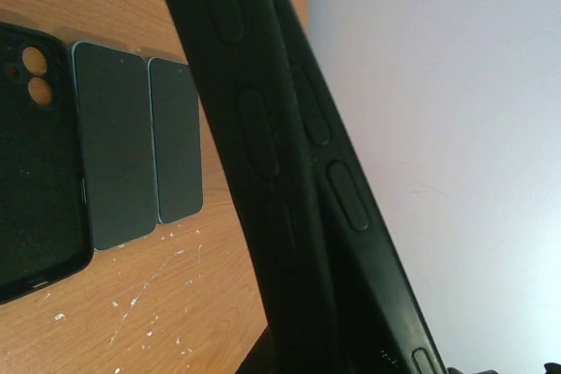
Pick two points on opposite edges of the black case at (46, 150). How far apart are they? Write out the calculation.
True size ≈ 15.4 cm
Edge pixels: (46, 34), (46, 283)
Size in pixels = 283 − 34 = 249 px
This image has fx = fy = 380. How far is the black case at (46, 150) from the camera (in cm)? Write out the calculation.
Depth = focal length × true size / size in pixels = 380 × 15.4 / 249 = 23.5 cm
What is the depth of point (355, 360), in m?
0.069
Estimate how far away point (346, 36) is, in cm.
76.9
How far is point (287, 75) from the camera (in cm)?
6.0
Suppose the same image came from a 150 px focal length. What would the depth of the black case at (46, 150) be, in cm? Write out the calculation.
Depth = focal length × true size / size in pixels = 150 × 15.4 / 249 = 9.3 cm
